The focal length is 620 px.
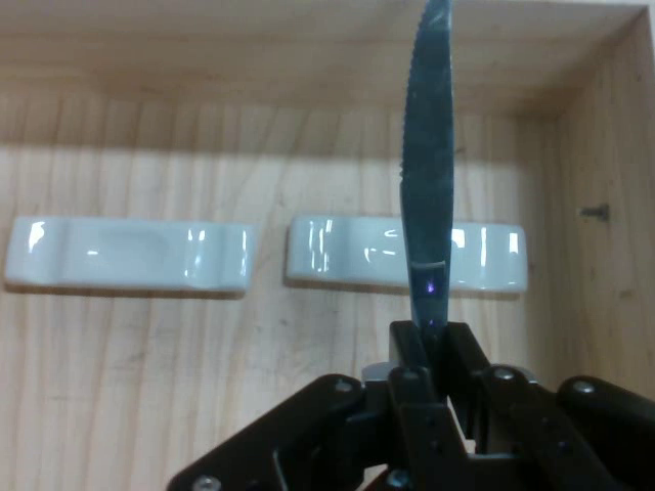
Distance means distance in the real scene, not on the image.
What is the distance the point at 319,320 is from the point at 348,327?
0.014 meters

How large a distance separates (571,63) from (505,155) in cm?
5.5

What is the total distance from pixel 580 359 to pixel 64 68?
0.890ft

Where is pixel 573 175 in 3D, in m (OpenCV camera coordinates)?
(0.116, -0.033, 0.295)

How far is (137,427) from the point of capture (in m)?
0.272

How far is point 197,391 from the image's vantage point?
27.7 cm

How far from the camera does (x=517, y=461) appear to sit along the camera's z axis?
10.6 cm

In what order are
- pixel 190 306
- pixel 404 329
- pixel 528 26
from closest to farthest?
pixel 404 329
pixel 528 26
pixel 190 306

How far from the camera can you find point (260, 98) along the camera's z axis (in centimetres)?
30.8

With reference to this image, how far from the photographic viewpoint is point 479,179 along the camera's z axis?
0.308 meters

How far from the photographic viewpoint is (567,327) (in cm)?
28.8

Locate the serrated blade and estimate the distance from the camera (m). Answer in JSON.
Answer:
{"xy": [430, 153], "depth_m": 0.175}

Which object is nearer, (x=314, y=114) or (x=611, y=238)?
(x=611, y=238)

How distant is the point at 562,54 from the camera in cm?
26.8

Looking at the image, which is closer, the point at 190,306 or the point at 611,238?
the point at 611,238

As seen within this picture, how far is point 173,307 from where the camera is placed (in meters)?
0.287

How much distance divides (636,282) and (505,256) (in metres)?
0.062

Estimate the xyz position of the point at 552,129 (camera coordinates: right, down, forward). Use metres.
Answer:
(0.114, -0.059, 0.317)
